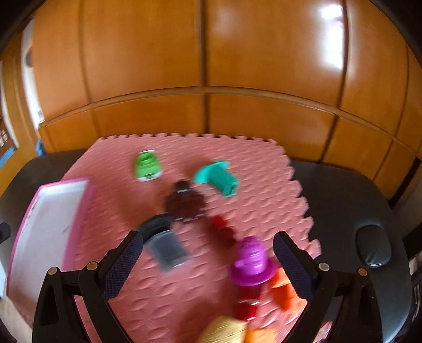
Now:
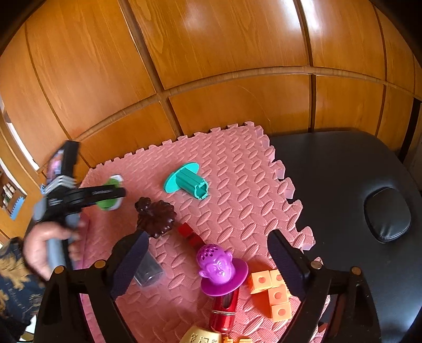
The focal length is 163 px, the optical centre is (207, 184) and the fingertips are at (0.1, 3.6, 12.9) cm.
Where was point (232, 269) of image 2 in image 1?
[266, 262]
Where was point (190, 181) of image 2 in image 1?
[221, 178]
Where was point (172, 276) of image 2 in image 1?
[193, 265]
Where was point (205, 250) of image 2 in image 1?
[248, 241]
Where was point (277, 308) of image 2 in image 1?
[295, 300]
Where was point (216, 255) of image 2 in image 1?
[259, 246]
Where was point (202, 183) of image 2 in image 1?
[234, 182]
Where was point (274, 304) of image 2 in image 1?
[292, 297]
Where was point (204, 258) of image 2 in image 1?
[246, 248]
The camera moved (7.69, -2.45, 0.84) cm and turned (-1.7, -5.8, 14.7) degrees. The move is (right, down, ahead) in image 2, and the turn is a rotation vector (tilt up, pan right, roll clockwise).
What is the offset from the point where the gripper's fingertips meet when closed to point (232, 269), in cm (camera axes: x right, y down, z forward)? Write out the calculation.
In image 1: (266, 262)
Lens distortion: too large to triangulate
Estimated depth: about 14.5 cm
Right of the camera: about 2.5 cm
Down from the camera: about 8.5 cm
From the fingertips = (right, down, depth) - fingertips = (2.5, 8.5, 14.5) - (0.1, 3.6, 12.9) = (2.4, 4.9, 1.6) cm
Between the fingers? no
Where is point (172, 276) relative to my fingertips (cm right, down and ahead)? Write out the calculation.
In image 1: (193, 265)
Lens distortion: too large to triangulate
Estimated depth: about 19.1 cm
Right of the camera: about -4.8 cm
Down from the camera: about 12.4 cm
From the fingertips = (right, down, depth) - fingertips = (-4.8, 12.4, 19.1) - (0.1, 3.6, 12.9) = (-4.9, 8.8, 6.2) cm
Between the fingers? no
